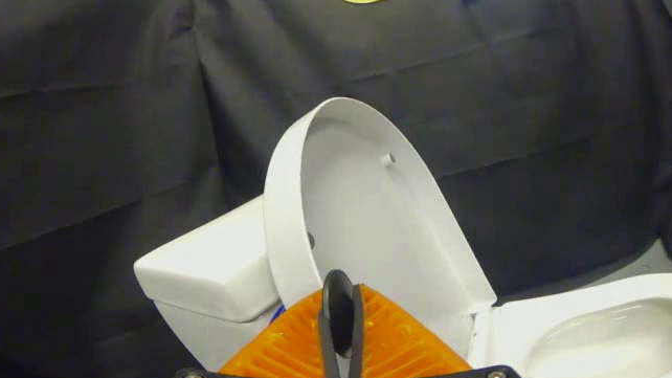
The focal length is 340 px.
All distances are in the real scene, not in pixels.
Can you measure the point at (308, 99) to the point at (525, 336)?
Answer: About 35.1 inches
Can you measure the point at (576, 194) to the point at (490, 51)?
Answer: About 22.8 inches
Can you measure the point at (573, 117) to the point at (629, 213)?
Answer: About 17.9 inches
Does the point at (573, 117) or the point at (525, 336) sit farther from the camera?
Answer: The point at (573, 117)
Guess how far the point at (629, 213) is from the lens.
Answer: About 33.8 inches
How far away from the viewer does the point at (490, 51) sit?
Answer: About 33.8 inches
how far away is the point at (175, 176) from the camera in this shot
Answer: About 35.4 inches
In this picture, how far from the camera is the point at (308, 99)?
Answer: About 39.1 inches
